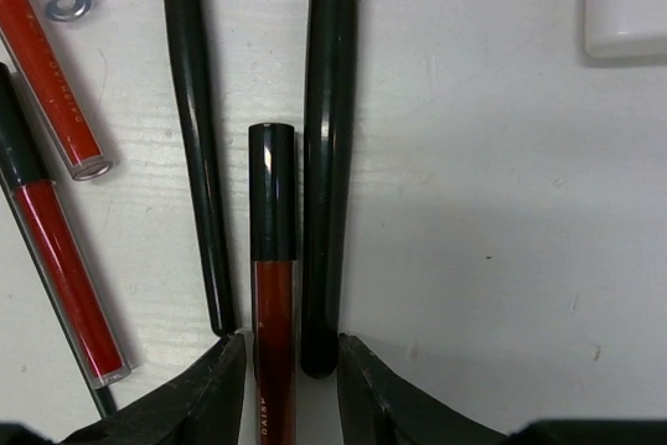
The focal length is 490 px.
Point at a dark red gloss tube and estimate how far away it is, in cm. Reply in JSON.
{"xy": [273, 149], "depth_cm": 13.2}
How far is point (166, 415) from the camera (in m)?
0.084
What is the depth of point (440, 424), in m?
0.078
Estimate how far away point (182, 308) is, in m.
0.154
